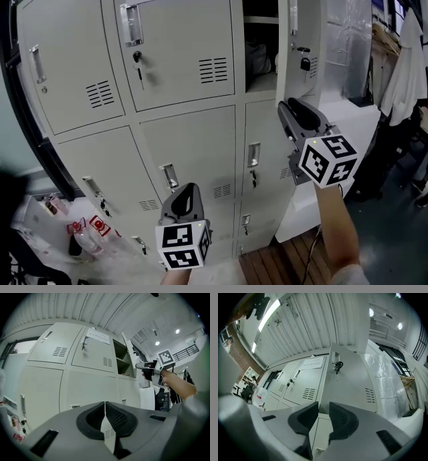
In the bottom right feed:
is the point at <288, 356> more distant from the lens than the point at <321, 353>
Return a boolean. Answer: true
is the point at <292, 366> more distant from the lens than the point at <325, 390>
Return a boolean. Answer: true
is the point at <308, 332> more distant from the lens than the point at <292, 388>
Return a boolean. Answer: true
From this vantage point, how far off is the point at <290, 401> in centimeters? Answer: I'd say 25.5 cm.
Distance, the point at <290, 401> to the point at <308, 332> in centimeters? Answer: I get 159.6 cm.
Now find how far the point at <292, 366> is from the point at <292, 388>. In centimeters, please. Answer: I'd say 30.6 cm.
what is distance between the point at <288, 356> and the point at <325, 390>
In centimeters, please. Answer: My estimate is 250.6 cm.
